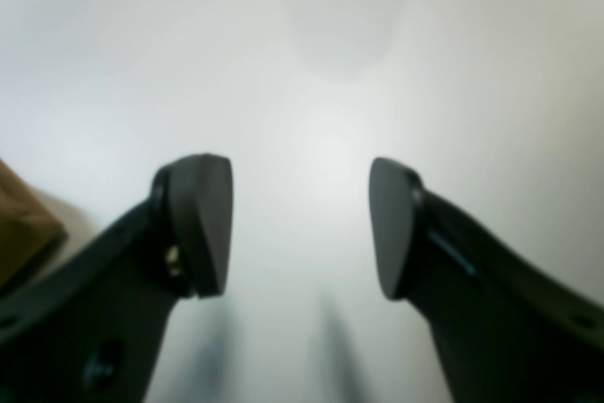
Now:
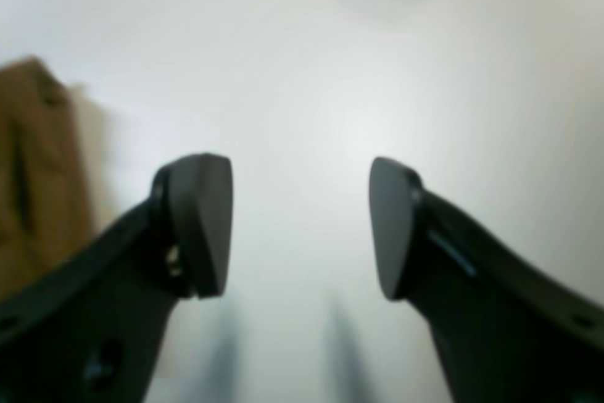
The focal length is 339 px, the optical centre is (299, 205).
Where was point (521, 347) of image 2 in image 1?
on the gripper
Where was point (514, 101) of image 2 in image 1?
[437, 148]
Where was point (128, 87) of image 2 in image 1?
[62, 105]
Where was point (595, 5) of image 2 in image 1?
[515, 62]
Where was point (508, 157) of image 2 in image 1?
hidden
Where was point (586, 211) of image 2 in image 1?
hidden
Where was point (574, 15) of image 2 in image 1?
[495, 70]
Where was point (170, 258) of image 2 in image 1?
on the gripper
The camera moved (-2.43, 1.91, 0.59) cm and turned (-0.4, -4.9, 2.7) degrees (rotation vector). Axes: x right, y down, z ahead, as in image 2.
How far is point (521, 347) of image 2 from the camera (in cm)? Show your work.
Same point in image 1: it moves with the camera, so can't triangulate
Depth by eye ≈ 5.6 cm
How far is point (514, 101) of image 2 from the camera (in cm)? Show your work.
Same point in image 1: (437, 148)
Lens distortion: small
Without the rotation = (437, 148) rotated by (0.4, 4.9, -2.7) degrees = (469, 136)
Shift in x = 469 − 514 = -45 px
Pixels from centre = 469 − 299 = 170 px
Depth = (focal length × move right − pixels from centre × move ahead) / shift = (339 × (-2.43) − 170 × 0.59) / (-45) = (-823.77 − 100.3) / (-45) = -924.07 / (-45) = 20.5 cm
